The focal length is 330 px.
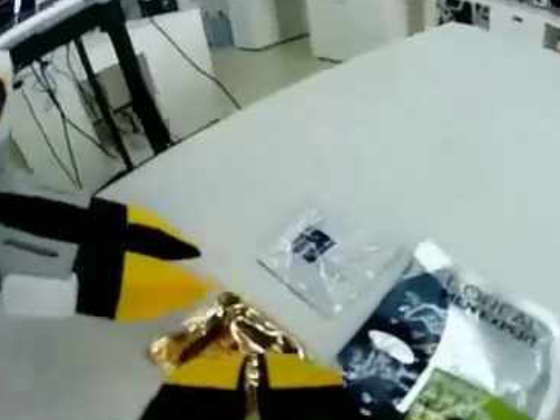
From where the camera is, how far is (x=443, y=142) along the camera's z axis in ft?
0.88

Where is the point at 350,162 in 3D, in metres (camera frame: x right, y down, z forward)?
(0.059, -0.039, 0.260)

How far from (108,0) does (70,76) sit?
1.34m

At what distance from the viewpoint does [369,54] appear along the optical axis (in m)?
0.49

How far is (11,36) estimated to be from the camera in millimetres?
191

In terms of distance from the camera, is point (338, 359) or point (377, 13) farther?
point (377, 13)

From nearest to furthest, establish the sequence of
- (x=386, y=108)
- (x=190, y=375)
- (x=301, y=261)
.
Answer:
(x=190, y=375) < (x=301, y=261) < (x=386, y=108)

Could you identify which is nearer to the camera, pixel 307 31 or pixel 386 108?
pixel 386 108

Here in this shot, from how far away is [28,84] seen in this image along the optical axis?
1.08m

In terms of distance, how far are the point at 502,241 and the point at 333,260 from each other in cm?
11.8

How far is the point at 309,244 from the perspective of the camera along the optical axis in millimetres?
200

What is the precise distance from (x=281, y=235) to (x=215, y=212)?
5.7 cm

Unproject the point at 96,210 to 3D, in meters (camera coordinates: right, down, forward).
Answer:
(-0.096, 0.000, 0.151)

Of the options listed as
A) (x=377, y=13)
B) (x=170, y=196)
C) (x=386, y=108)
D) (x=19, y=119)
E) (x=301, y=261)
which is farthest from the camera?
(x=377, y=13)

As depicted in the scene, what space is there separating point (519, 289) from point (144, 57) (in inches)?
72.98

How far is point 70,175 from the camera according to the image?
143.6cm

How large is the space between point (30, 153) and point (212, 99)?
1157mm

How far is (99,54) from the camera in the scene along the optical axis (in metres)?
1.39

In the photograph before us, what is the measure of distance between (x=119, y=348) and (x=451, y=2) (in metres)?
4.19

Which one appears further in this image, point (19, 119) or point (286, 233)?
point (19, 119)

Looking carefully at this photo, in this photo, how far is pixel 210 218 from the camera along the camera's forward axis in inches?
9.09

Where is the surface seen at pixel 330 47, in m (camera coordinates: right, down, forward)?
(0.479, -1.443, 2.602)

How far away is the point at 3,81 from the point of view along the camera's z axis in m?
0.09
